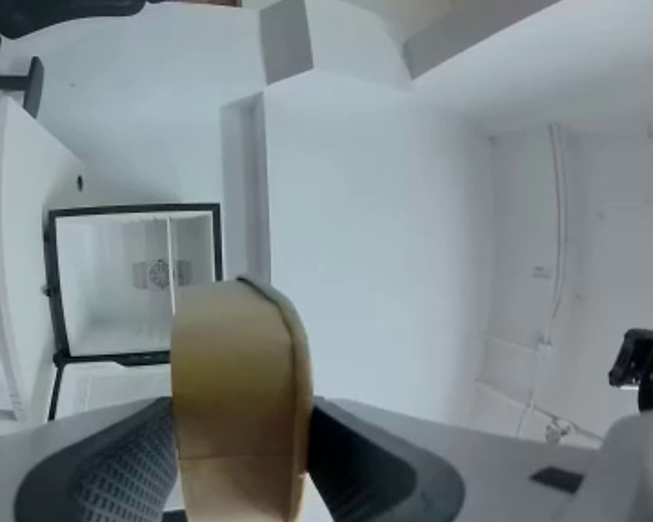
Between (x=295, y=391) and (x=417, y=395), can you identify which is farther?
(x=417, y=395)

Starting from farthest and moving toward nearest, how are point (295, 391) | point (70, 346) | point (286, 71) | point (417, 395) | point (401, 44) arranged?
point (417, 395), point (401, 44), point (286, 71), point (70, 346), point (295, 391)

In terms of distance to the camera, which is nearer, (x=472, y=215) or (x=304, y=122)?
(x=304, y=122)

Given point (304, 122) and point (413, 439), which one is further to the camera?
point (304, 122)

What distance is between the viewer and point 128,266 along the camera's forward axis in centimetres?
73.1

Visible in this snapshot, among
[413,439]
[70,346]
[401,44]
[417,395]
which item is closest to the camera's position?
[413,439]

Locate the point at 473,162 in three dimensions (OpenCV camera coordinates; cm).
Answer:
(92.5, -58.6, 166.9)

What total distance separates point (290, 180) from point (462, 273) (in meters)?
1.16

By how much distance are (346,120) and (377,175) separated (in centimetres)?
28.0

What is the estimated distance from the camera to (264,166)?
104.5 cm

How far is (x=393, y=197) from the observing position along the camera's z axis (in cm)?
134.0

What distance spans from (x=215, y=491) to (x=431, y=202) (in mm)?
1561

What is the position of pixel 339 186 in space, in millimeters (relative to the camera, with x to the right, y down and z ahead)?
(61, -316, 1187)

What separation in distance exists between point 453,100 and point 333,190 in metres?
0.89

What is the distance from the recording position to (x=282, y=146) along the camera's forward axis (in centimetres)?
105.1

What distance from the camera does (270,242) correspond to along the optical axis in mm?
1049

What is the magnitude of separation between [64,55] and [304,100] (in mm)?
981

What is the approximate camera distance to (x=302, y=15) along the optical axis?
903mm

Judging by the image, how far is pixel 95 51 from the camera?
623 millimetres

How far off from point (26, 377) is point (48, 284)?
25.8 cm

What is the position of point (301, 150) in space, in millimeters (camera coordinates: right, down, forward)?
(-87, -453, 1091)

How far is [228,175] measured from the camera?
3.555ft

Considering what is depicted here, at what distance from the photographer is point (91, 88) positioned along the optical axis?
2.129ft
